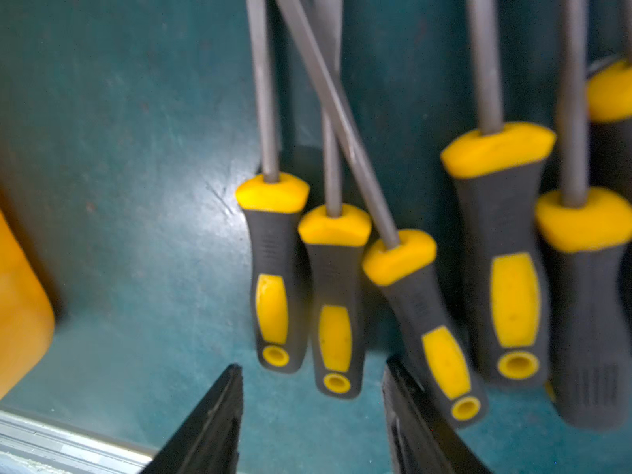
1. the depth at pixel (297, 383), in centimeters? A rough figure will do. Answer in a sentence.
Pixel (297, 383) has a depth from the camera of 11 cm.
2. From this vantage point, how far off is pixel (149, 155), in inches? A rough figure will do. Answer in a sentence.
The z-distance from the camera to pixel (149, 155) is 3 in.
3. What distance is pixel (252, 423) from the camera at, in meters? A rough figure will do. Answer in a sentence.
The camera is separated from pixel (252, 423) by 0.13 m.
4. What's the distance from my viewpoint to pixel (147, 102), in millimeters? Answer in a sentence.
From the lens, pixel (147, 102) is about 66 mm away.
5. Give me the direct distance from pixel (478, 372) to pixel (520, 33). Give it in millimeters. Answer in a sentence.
Pixel (520, 33) lies at a distance from pixel (478, 372) of about 70 mm.
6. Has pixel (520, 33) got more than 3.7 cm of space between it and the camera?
yes
